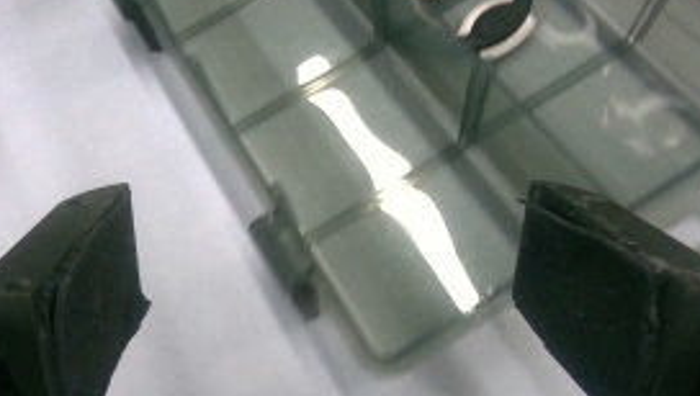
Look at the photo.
- depth of the spot at (598,140): 184 mm
- depth of the box near (413,117): 192 mm
- depth of the spot at (214,227): 182 mm
- depth of the spot at (654,34): 197 mm
- depth of the spot at (127,374): 164 mm
- depth of the spot at (163,155): 195 mm
- farthest of the spot at (274,230) and the spot at (549,155): the spot at (549,155)
- spatial distance the spot at (549,155) to the box near (413,117): 44 mm
